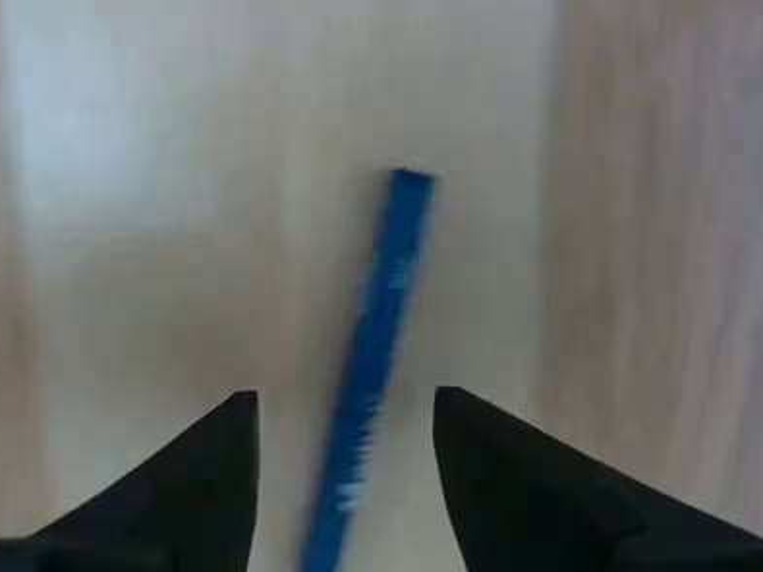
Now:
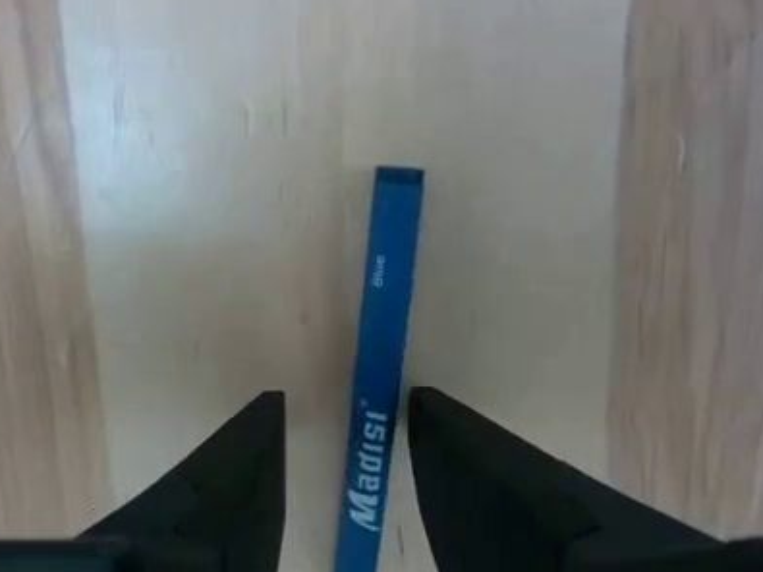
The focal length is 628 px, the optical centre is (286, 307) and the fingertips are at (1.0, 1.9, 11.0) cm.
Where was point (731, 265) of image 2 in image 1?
[651, 259]
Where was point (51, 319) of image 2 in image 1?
out of view
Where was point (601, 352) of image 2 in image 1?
[534, 344]
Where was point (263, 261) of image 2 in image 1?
[220, 256]
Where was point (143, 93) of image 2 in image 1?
[90, 88]
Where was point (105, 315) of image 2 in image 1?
[48, 305]
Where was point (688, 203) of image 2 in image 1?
[613, 199]
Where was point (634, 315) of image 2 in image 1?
[563, 310]
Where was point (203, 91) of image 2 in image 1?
[152, 89]
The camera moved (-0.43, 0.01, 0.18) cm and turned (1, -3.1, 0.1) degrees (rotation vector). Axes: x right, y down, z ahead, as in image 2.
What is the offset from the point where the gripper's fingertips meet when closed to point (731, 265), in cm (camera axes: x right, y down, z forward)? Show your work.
Same point in image 1: (651, 259)
Lens distortion: small
Corrected for the turn = (651, 259) rotated by (-1, 3.1, -0.1) degrees = (697, 268)
Shift in x = 697 - 731 = -34 px
Pixels from centre = 697 - 286 = 411 px
Depth = (focal length * move right - pixels from centre * move ahead) / shift = (628 * (-0.43) - 411 * 0.18) / (-34) = (-270.04 - 73.98) / (-34) = -344.02 / (-34) = 10.1 cm
Right of the camera = (x - centre x) * depth / focal length = (731 - 286) * 10.1 / 628 = 7.2 cm
Down from the camera = (y - centre y) * depth / focal length = (265 - 307) * 10.1 / 628 = -0.7 cm
From the fingertips = (right, down, depth) - fingertips = (7.2, -0.7, 10.1) - (1.0, 1.9, 11.0) = (6.2, -2.6, -0.9) cm
Would closing now pinch that exact spot? no
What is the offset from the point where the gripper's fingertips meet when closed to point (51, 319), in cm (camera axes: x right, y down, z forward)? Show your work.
Same point in image 1: out of view, so can't triangulate
Depth: about 10.7 cm
Right of the camera = (x - centre x) * depth / focal length = (51 - 286) * 10.7 / 628 = -4.0 cm
Down from the camera = (y - centre y) * depth / focal length = (319 - 307) * 10.7 / 628 = 0.2 cm
From the fingertips = (right, down, depth) - fingertips = (-4.0, 0.2, 10.7) - (1.0, 1.9, 11.0) = (-5.0, -1.7, -0.3) cm
Would closing now pinch that exact spot? no
